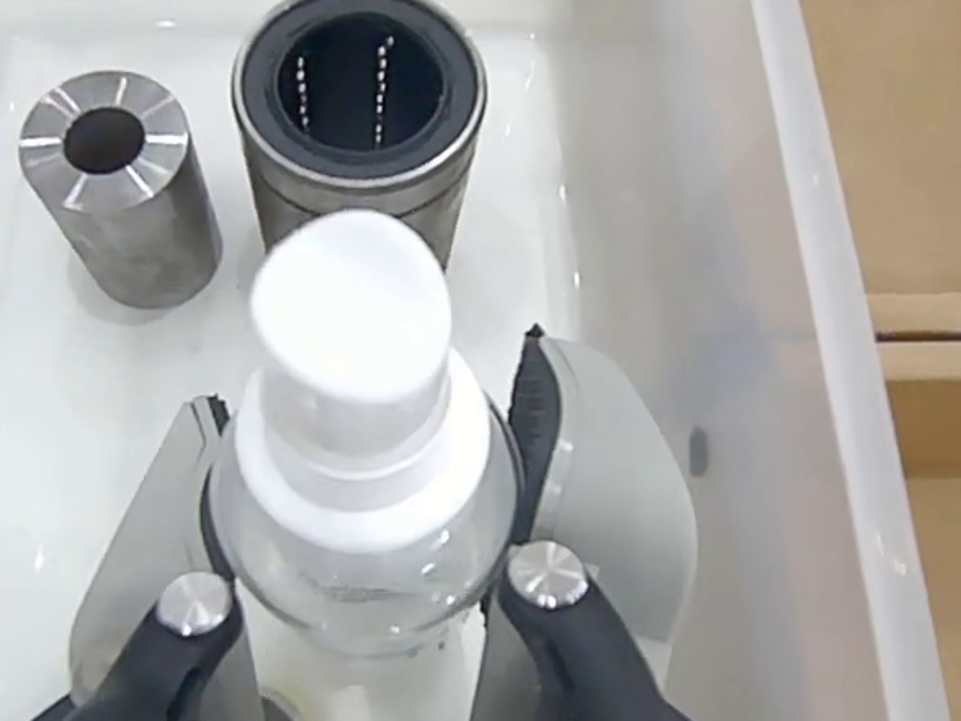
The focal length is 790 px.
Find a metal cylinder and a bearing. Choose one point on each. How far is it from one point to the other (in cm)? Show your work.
Metal cylinder: at (118, 201), depth ≈ 17.2 cm
Bearing: at (360, 118), depth ≈ 18.8 cm
Difference across the image ≈ 5.8 cm
Depth difference = 18.8 - 17.2 = 1.6 cm
Distance = sqrt(difference across the image^2 + depth difference^2) = sqrt(5.8^2 + 1.6^2) = 6.0 cm
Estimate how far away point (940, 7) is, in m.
0.258
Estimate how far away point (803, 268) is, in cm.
12.2
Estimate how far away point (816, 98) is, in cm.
13.0
